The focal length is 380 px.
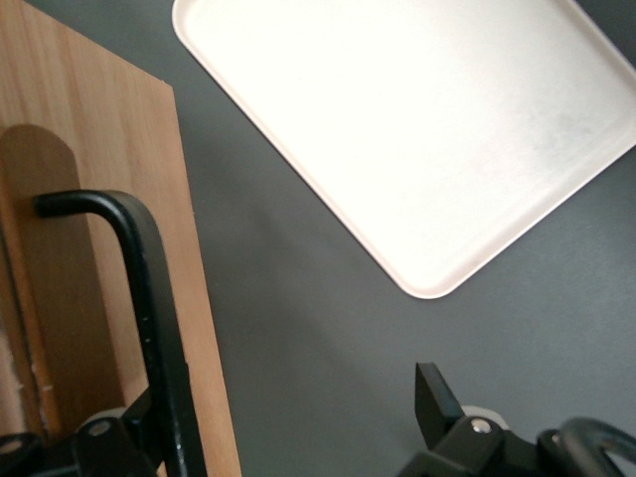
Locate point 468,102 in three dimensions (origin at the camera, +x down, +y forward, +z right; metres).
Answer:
(-0.125, 0.349, 0.134)

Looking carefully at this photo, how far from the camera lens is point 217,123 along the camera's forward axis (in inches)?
15.00

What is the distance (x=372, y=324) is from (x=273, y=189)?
16.9 centimetres

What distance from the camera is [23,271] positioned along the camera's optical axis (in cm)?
11.2

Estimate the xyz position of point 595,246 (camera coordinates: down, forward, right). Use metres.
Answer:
(0.008, 0.352, 0.254)

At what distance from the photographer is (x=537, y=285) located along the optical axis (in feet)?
1.193

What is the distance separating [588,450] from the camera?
8.5cm

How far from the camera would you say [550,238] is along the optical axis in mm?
356

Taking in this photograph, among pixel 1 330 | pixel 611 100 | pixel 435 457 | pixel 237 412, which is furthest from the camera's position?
pixel 237 412

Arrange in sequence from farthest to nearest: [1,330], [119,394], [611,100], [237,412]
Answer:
[237,412] > [611,100] > [119,394] > [1,330]

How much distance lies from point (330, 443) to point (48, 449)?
0.366m

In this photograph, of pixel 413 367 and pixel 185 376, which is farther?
pixel 413 367

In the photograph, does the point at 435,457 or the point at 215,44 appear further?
the point at 215,44

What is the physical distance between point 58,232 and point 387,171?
0.289m

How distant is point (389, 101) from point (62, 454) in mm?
344

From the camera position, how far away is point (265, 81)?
1.208ft

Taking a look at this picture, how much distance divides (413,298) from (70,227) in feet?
1.024

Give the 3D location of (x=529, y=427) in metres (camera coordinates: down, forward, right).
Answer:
(0.191, 0.383, 0.209)

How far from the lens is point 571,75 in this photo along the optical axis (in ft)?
1.098

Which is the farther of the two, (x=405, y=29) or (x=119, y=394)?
(x=405, y=29)

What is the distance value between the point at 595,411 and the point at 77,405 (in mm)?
444

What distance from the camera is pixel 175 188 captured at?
22.2cm

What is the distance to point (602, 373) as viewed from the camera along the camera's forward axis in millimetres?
367
